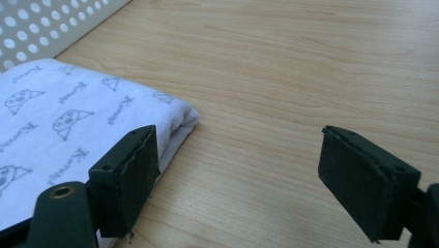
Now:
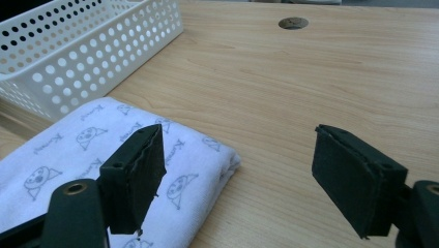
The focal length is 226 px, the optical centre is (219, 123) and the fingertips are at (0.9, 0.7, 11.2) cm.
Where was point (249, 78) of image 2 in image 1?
[214, 34]
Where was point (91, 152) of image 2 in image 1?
[22, 116]
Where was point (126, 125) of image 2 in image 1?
[68, 85]
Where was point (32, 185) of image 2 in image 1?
out of view
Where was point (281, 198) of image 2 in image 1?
[243, 154]
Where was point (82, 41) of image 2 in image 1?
out of view
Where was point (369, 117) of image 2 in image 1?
[340, 66]
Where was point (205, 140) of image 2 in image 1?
[157, 94]
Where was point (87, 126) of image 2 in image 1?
[19, 89]
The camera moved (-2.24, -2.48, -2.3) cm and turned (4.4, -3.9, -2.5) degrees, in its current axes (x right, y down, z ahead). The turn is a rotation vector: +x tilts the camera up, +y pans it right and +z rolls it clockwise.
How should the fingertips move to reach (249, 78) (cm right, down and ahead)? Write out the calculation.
Same point in image 1: (214, 34)
Lens distortion: small
With the camera's turn undone = (214, 34) rotated by (-4.4, 3.9, 2.5) degrees = (233, 54)
Disparity in y = 54 - 78 = -24 px
Pixels from centre = 54 - 123 = -69 px
Depth = (focal length × move down - pixels from centre × move ahead) / disparity = (226 × (-2.48) - (-69) × (-2.3)) / (-24) = (-560.48 - 158.7) / (-24) = -719.18 / (-24) = 30.0 cm
Right of the camera = (x - centre x) × depth / focal length = (249 - 219) × 30.0 / 226 = 4.0 cm
Down from the camera = (y - centre y) × depth / focal length = (78 - 123) × 30.0 / 226 = -6.0 cm
From the fingertips = (right, down, depth) - fingertips = (4.0, -6.0, 30.0) - (0.9, 0.7, 11.2) = (3.1, -6.7, 18.8) cm
If I closed now, would that point be between the fingertips? no
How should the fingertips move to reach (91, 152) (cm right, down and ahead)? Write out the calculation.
Same point in image 1: (22, 116)
Lens distortion: small
With the camera's turn undone = (22, 116) rotated by (-4.4, 3.9, 2.5) degrees = (48, 125)
Disparity in x = 48 - 91 = -43 px
Pixels from centre = 48 - 219 = -171 px
Depth = (focal length × move right - pixels from centre × move ahead) / disparity = (226 × (-2.24) - (-171) × (-2.3)) / (-43) = (-506.24 - 393.3) / (-43) = -899.54 / (-43) = 20.9 cm
Right of the camera = (x - centre x) × depth / focal length = (91 - 219) × 20.9 / 226 = -11.8 cm
Down from the camera = (y - centre y) × depth / focal length = (152 - 123) × 20.9 / 226 = 2.7 cm
From the fingertips = (right, down, depth) - fingertips = (-11.8, 2.7, 20.9) - (0.9, 0.7, 11.2) = (-12.7, 2.0, 9.7) cm
If I closed now, would that point be between the fingertips? no
